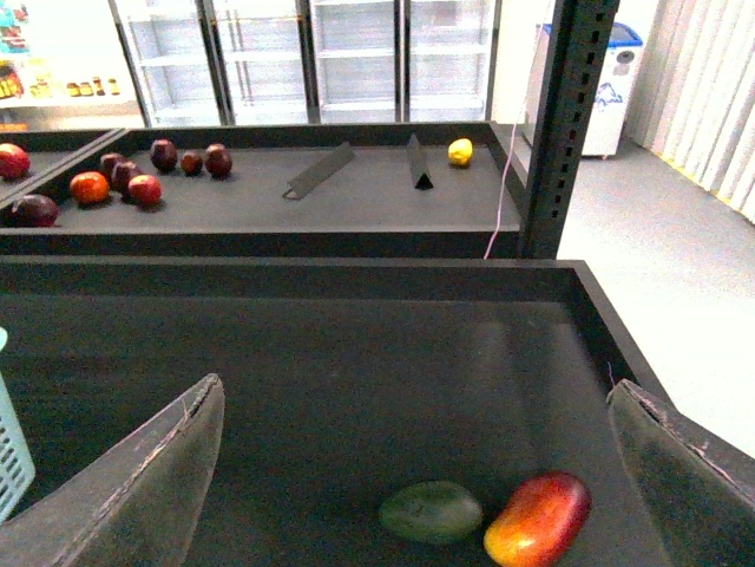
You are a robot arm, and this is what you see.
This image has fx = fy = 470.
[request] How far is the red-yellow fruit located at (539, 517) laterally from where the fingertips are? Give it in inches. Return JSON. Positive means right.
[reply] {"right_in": 5.5}
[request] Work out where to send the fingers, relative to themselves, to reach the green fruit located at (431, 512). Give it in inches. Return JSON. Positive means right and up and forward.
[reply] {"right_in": 1.6, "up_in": -13.1, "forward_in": 7.9}
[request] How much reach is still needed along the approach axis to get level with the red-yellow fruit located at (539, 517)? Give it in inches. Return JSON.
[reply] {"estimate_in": 7.5}
